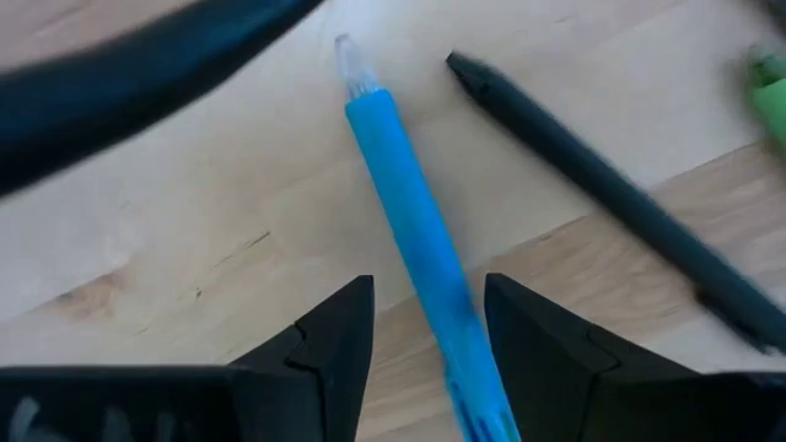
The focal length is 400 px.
An arm moving in from the image's right side grabs the first object it reaches horizontally. Which is it, the black pen at x=727, y=294 or the blue pen at x=421, y=235?

the black pen

If this photo were mirrored by mistake, on which side of the black pen at x=727, y=294 would the blue pen at x=421, y=235 appear, right or left?

right

